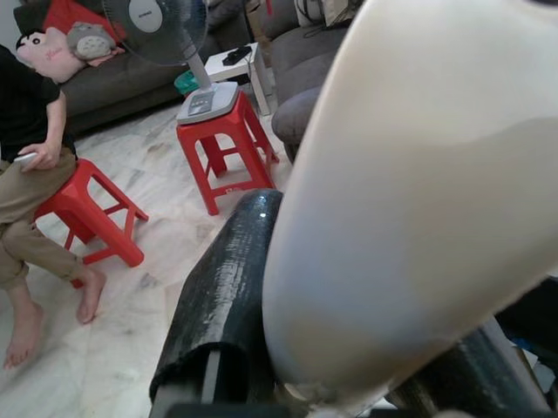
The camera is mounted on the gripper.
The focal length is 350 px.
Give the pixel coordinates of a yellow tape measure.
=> yellow tape measure not visible
